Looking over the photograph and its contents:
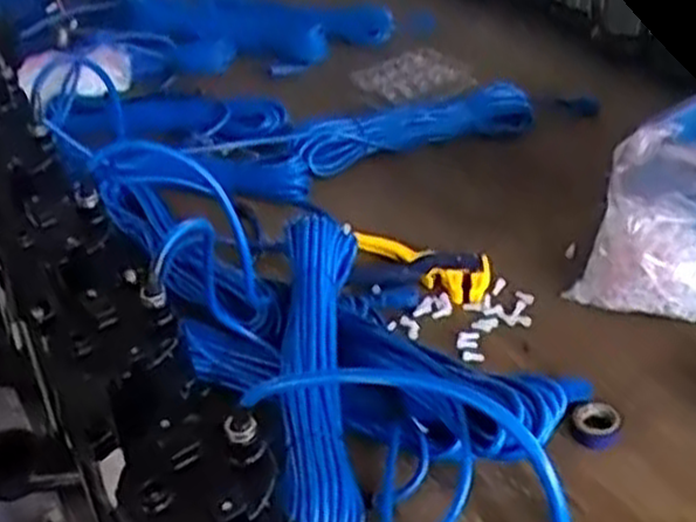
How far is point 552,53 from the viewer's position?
1459 millimetres

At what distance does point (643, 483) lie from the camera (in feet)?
2.462

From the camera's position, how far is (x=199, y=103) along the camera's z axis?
4.398 feet

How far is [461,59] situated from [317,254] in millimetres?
794

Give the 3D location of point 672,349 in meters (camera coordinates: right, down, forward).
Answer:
(0.334, 0.091, 0.892)

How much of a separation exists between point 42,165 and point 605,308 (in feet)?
1.944

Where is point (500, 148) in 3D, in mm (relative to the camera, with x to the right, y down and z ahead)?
(233, -173, 1335)

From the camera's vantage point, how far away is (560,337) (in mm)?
914

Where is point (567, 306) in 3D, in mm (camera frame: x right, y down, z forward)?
(243, 50, 959)

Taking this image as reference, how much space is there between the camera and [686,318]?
3.013 feet

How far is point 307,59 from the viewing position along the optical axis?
1.535 m

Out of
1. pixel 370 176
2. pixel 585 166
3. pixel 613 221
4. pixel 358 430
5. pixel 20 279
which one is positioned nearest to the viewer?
pixel 20 279

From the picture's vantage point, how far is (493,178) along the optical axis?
4.407 feet

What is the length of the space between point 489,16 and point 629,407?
0.984 m

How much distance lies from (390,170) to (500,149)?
0.687ft

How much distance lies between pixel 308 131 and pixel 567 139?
0.413 m

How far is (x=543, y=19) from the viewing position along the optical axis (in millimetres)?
1563

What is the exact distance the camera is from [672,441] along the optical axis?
0.791m

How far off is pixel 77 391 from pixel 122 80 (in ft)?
2.919

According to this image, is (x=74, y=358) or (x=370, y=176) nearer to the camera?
(x=74, y=358)

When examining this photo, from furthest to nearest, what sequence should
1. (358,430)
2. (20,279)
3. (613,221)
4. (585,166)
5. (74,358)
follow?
(585,166) → (613,221) → (358,430) → (20,279) → (74,358)

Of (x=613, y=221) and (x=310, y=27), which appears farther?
(x=310, y=27)

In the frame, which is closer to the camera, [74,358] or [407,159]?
[74,358]
